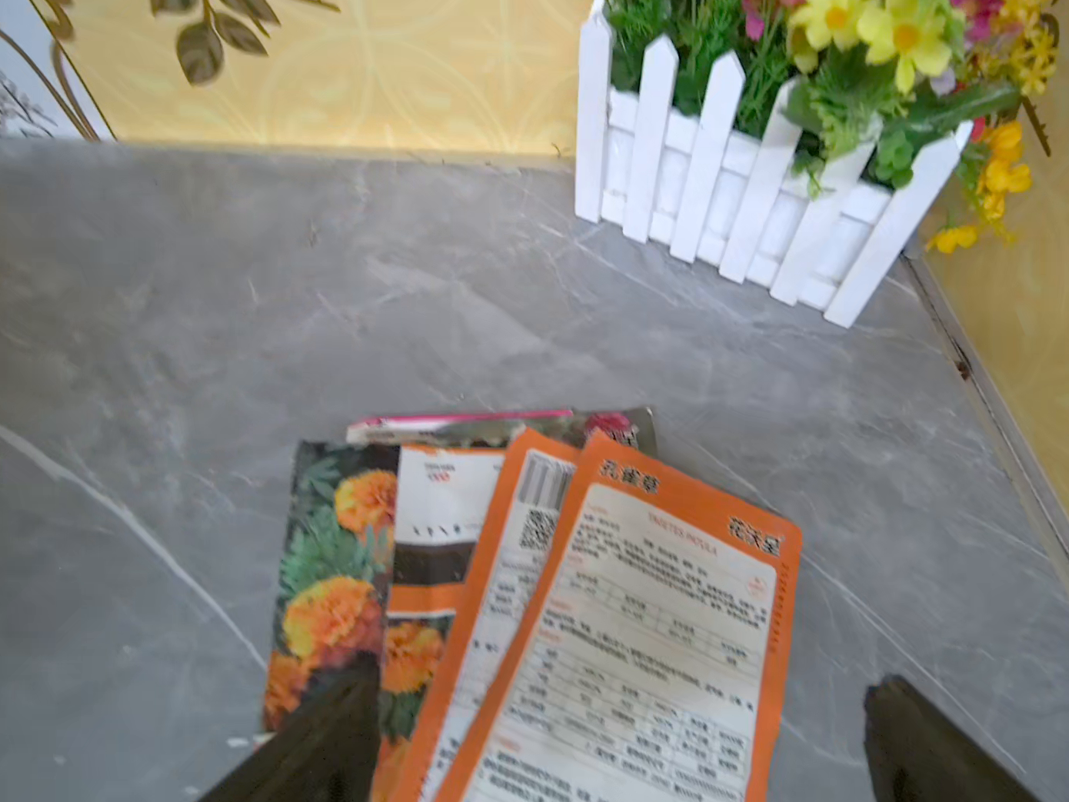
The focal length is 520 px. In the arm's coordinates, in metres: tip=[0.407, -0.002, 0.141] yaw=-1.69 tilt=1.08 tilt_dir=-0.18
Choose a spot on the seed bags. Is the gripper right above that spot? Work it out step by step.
Seed bags: pixel (580, 620)
Where the gripper would land: (575, 747)
Error right in the image ≈ 0.000 m
Error up in the image ≈ 0.040 m
Image right, in the arm's axes = (cos(yaw), sin(yaw)) = (cos(-1.69), sin(-1.69)) = (-0.119, -0.993)
Image up, in the arm's axes = (-sin(yaw), cos(yaw)) = (0.993, -0.119)
Move = error right × image right + error up × image up = 0.000 × (-0.119, -0.993) + 0.040 × (0.993, -0.119) = (0.040, -0.005) m
Target = tip + move = (0.407, -0.002) + (0.040, -0.005) = (0.447, -0.007) m
Distance to move = √(0.040² + (-0.005)²) = 0.040 m
Lined up (within 0.02 m)? 0.040 ≥ 0.02, so no
